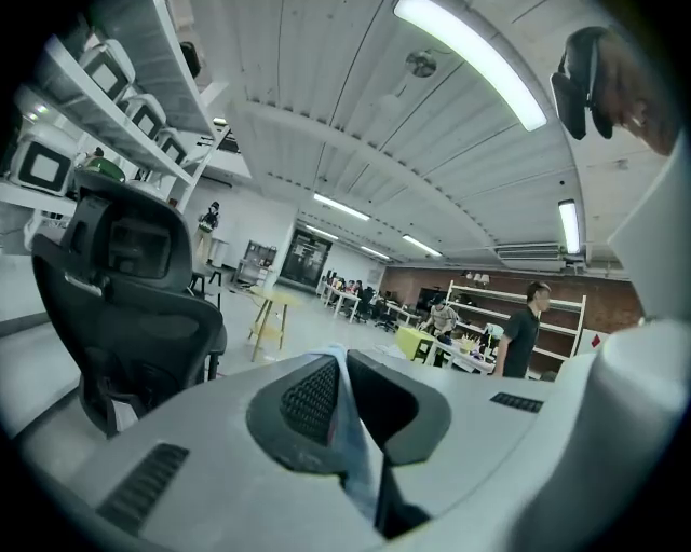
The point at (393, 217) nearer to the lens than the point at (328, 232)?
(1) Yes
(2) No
1

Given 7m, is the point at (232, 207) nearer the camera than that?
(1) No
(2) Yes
2

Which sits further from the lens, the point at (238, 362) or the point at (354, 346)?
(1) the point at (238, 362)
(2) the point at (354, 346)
2

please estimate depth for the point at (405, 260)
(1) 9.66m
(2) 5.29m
2

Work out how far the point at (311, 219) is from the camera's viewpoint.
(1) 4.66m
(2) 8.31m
1

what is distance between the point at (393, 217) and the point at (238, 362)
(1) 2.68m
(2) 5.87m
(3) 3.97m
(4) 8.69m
3

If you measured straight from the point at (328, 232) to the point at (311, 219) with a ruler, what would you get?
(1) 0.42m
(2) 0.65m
2

